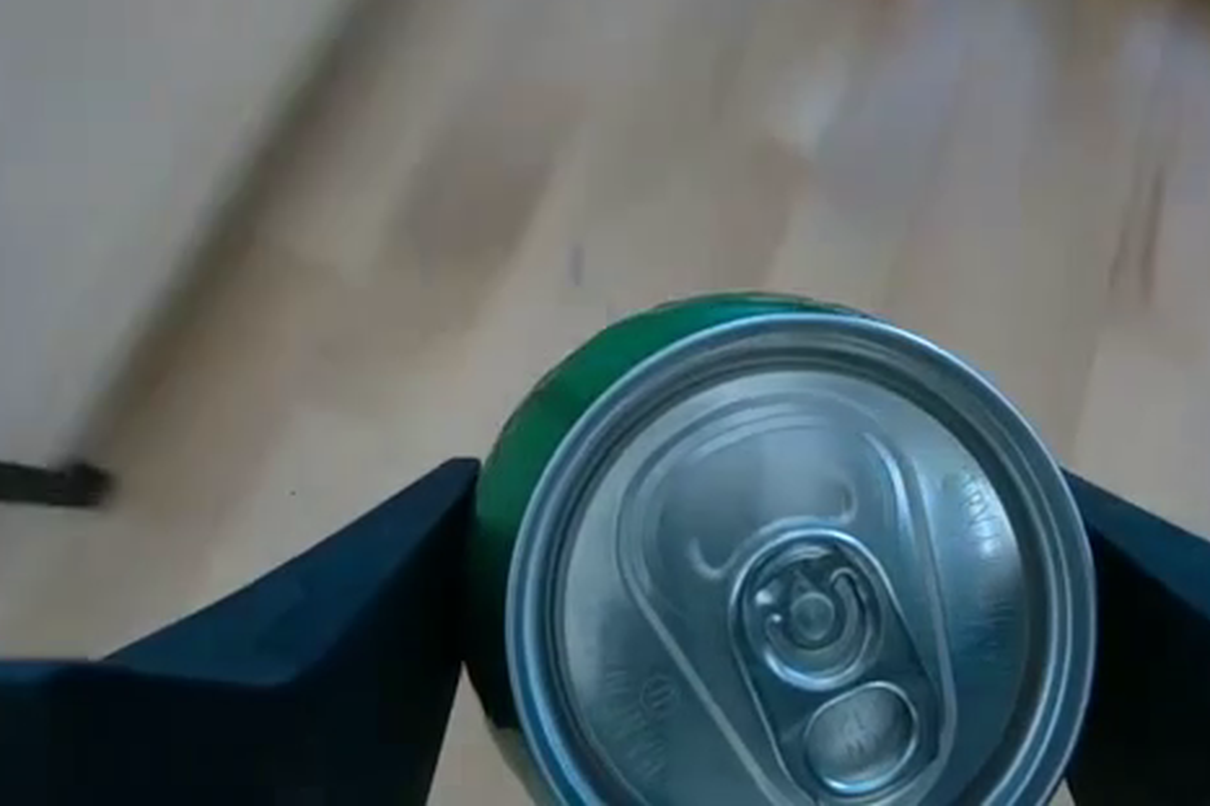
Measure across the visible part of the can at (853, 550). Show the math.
Actual size ≈ 5.8 cm
Endpoints: (472, 550), (1086, 550)
Size in pixels = 1086 − 472 = 614 px
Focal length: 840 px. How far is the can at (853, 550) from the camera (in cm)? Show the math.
Distance = focal length × actual size / size in pixels = 840 × 5.8 / 614 = 7.9 cm
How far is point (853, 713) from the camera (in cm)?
7.7
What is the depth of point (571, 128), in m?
0.336
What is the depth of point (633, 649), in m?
0.076
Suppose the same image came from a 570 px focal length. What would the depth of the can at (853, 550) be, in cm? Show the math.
Distance = focal length × actual size / size in pixels = 570 × 5.8 / 614 = 5.4 cm
